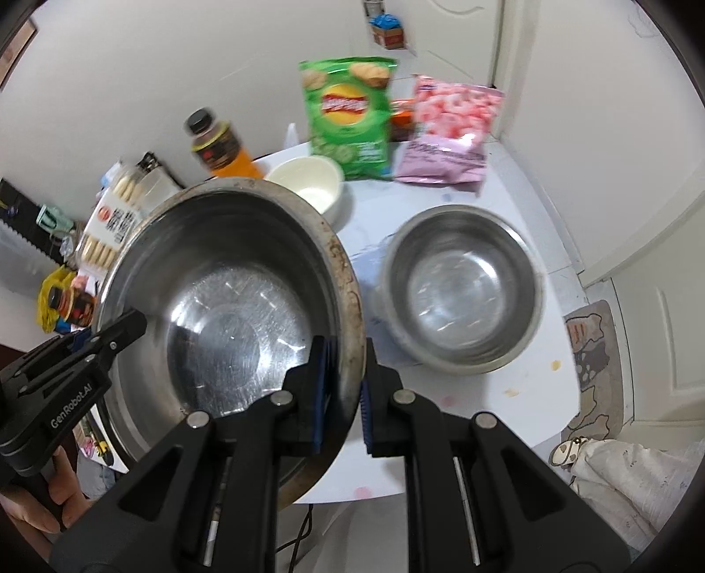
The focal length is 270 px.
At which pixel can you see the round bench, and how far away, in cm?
[520,379], 25.0 cm

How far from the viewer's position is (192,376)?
15.8 cm

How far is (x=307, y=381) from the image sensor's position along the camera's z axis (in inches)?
3.39

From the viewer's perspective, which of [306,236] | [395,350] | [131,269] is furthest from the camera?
[395,350]

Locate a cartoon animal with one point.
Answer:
(593, 353)

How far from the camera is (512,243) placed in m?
0.264

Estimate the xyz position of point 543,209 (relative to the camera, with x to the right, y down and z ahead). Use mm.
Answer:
(977, -331, 1016)

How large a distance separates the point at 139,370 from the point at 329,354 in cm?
14.2

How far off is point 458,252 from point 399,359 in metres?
0.152

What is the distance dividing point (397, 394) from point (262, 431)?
4.2 cm

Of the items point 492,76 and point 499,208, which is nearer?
point 499,208

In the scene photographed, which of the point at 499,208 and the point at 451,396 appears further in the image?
the point at 499,208

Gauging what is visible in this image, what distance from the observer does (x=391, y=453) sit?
6.6 cm

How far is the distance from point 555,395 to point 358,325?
31.2 cm

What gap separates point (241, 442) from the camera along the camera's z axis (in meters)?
0.057

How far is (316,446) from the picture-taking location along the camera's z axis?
66 millimetres

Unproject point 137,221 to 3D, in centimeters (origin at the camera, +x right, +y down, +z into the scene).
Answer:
(-35.6, -9.8, 37.2)

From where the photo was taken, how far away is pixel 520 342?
0.221 meters

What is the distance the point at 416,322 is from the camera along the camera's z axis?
296 millimetres
